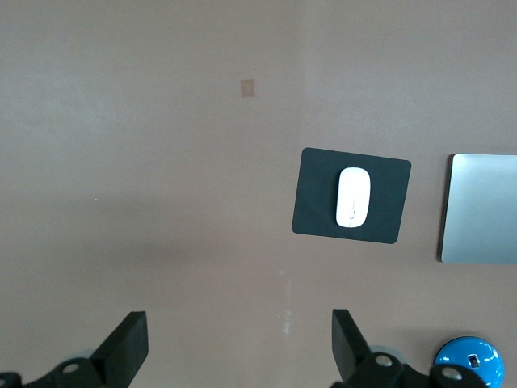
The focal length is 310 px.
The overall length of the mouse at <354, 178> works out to 112 millimetres.
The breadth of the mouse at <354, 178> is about 59 millimetres.
